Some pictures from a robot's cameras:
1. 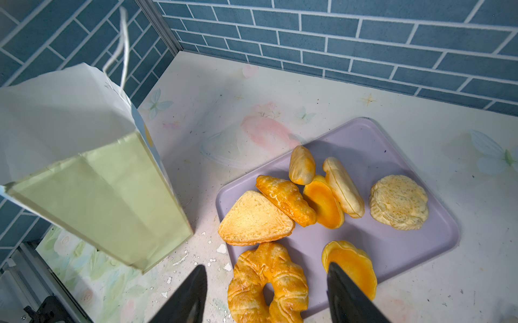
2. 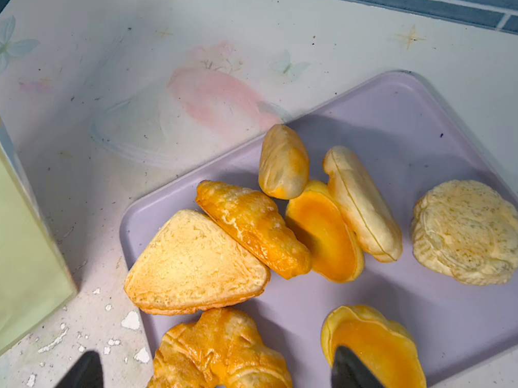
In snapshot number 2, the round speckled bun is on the right.
